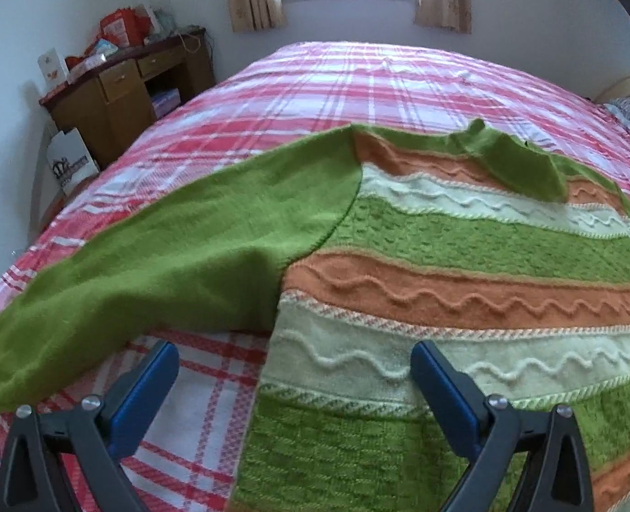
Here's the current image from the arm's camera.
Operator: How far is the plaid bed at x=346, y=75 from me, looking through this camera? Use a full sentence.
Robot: The estimated depth of the plaid bed at x=346, y=75 from the camera is 17.3 inches.
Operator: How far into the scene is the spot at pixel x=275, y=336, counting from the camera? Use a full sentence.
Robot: In camera coordinates, the spot at pixel x=275, y=336 has a depth of 4.2 inches.
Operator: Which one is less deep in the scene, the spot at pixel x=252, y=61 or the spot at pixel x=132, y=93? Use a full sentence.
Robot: Of the two, the spot at pixel x=252, y=61 and the spot at pixel x=132, y=93, the one nearest the camera is the spot at pixel x=132, y=93.
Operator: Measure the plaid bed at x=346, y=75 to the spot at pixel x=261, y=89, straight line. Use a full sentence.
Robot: The Euclidean distance from the plaid bed at x=346, y=75 to the spot at pixel x=261, y=89 measures 6.6 inches.
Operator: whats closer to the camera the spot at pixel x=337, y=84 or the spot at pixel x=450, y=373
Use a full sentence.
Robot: Of the spot at pixel x=337, y=84 and the spot at pixel x=450, y=373, the one in front from the camera's view is the spot at pixel x=450, y=373.
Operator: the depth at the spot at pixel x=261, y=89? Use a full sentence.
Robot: Relative to the camera, the spot at pixel x=261, y=89 sits at a depth of 15.6 inches.
